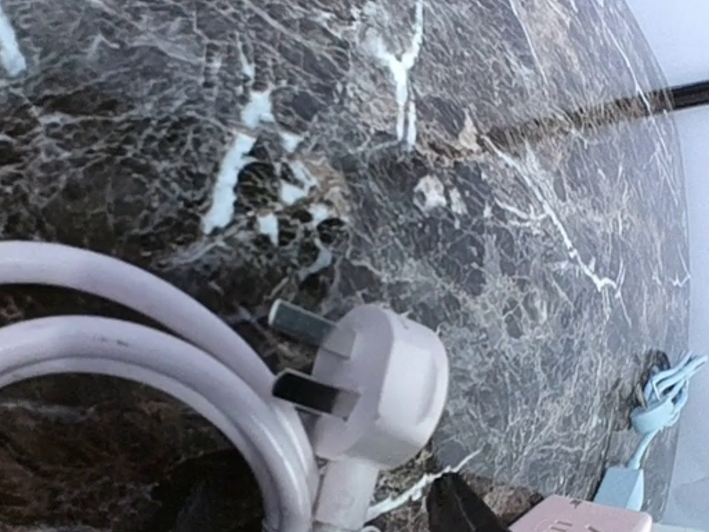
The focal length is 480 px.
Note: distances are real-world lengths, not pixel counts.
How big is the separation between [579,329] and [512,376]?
0.080m

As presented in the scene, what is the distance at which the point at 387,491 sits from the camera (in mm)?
136

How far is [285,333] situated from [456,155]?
9.3 centimetres

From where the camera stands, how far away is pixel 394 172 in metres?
0.142

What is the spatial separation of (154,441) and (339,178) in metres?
0.081

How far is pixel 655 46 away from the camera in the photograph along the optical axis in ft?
1.831

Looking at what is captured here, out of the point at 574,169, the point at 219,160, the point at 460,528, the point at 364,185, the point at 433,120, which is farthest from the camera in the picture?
the point at 574,169

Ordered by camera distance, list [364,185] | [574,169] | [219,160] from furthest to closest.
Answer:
[574,169] > [364,185] > [219,160]

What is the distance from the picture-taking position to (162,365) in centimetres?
7.9

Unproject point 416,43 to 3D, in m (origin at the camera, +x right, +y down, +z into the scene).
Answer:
(0.023, -0.078, 0.155)

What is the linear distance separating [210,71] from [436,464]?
139mm

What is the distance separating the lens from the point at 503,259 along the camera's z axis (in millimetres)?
184

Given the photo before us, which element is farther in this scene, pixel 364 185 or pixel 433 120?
pixel 433 120

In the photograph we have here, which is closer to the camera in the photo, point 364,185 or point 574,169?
point 364,185

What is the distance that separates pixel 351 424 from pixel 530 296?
0.133 metres

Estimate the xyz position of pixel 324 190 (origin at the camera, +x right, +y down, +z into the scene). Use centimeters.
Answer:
(-0.8, -2.0, 12.3)

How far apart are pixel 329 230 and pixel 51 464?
87 millimetres

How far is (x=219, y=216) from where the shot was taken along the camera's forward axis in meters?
0.103

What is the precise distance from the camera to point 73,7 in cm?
7.9

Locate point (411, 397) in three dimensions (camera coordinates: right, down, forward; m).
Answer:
(0.012, 0.027, 0.093)

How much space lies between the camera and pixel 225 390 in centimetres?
8.5

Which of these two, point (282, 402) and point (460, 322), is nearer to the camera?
point (282, 402)

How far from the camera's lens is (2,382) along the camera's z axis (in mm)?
69
